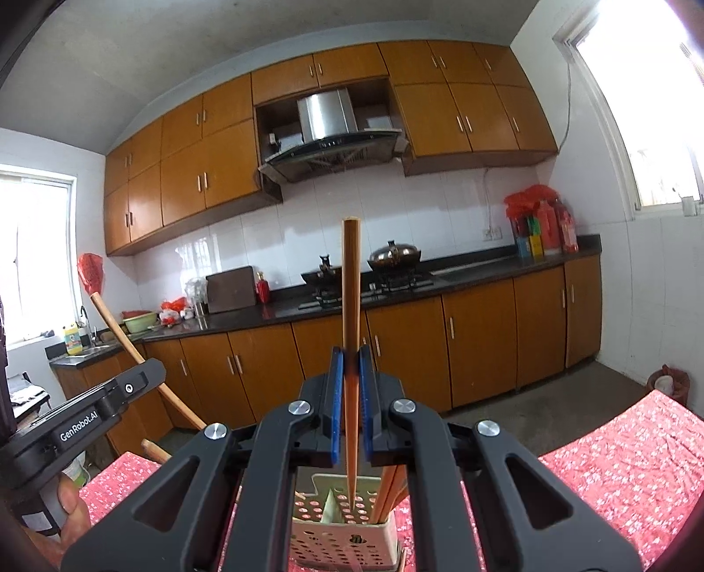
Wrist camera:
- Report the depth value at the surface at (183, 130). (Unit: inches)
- Roughly 55.6 inches.
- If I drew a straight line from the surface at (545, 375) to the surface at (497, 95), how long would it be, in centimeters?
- Roughly 178.5 centimeters.
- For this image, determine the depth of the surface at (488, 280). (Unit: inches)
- Roughly 47.5 inches.
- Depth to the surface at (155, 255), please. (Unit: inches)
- Roughly 75.3 inches.
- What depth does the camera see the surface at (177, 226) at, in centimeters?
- Roughly 157.9 centimeters.
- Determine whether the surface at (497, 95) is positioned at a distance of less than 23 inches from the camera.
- No.
